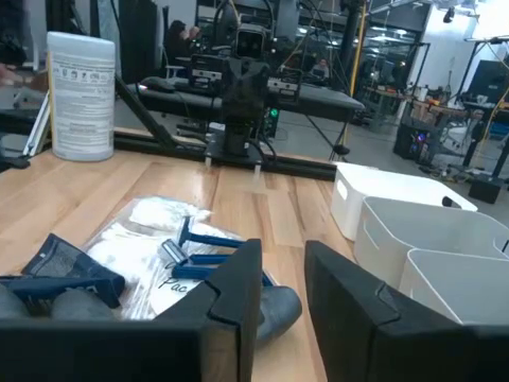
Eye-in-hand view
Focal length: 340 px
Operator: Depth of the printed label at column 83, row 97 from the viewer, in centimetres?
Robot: I'd say 55.7 centimetres.
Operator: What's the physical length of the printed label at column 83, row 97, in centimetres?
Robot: Best guess, 15.8 centimetres.
